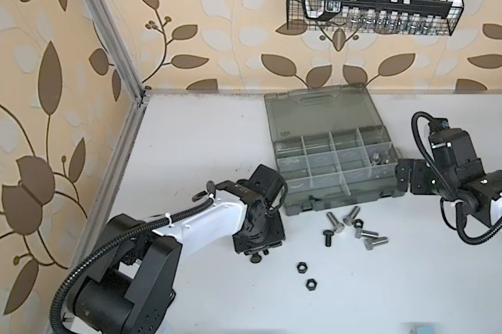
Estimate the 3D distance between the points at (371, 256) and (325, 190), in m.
0.192
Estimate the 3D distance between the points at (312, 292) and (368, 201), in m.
0.251
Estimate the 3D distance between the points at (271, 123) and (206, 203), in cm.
55.7
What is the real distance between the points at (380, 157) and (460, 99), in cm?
34.5
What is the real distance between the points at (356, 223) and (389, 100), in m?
0.409
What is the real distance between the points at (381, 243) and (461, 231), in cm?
35.8
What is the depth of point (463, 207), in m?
0.627
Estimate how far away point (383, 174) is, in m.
1.030
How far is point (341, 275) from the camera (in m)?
0.897
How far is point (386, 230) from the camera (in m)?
0.943
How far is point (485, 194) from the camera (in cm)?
60.8
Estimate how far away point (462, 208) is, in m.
0.627
